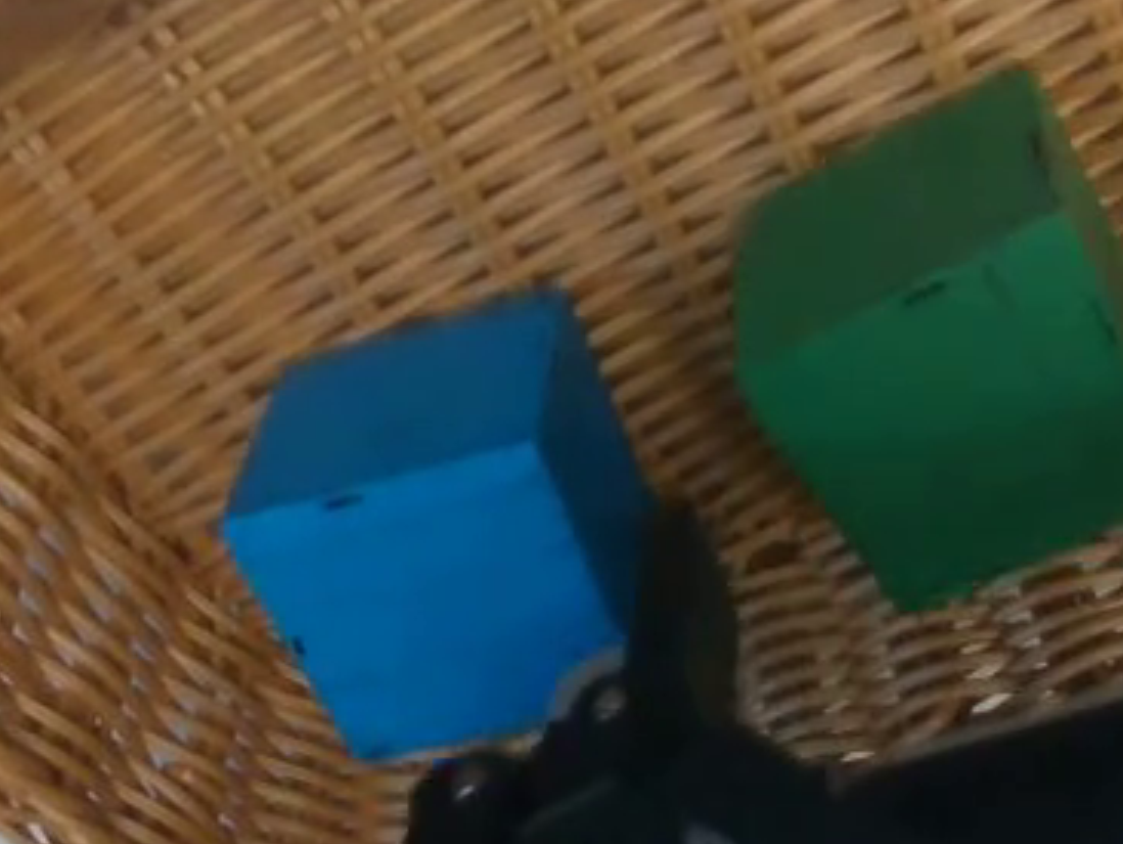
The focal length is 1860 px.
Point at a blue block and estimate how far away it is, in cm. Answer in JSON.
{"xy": [446, 526], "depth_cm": 27.3}
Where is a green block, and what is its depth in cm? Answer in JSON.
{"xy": [961, 342], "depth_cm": 25.7}
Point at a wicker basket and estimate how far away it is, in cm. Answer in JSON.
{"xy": [81, 382], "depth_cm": 32.0}
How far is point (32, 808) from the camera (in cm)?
31.7
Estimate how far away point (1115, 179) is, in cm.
29.5
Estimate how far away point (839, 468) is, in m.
0.27
